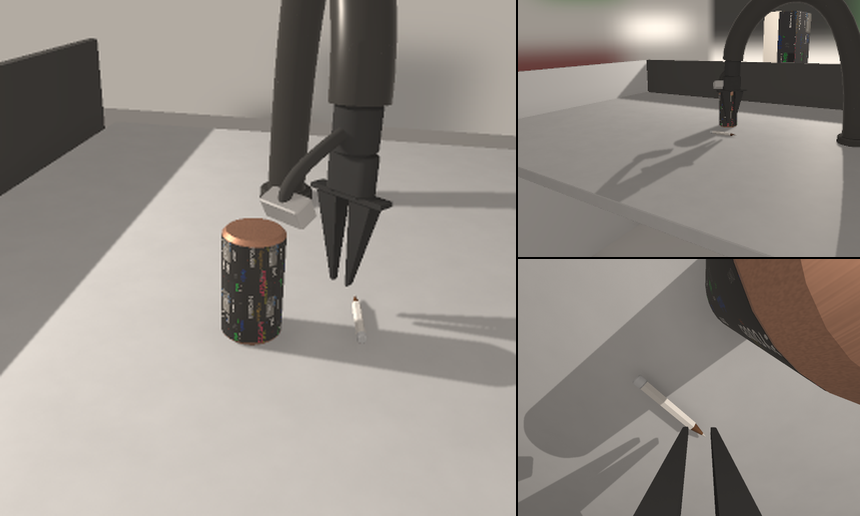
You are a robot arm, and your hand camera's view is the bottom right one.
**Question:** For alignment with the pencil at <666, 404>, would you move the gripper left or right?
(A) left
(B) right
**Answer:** (A) left

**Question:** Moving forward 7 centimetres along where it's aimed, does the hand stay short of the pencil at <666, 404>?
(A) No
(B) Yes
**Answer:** (A) No

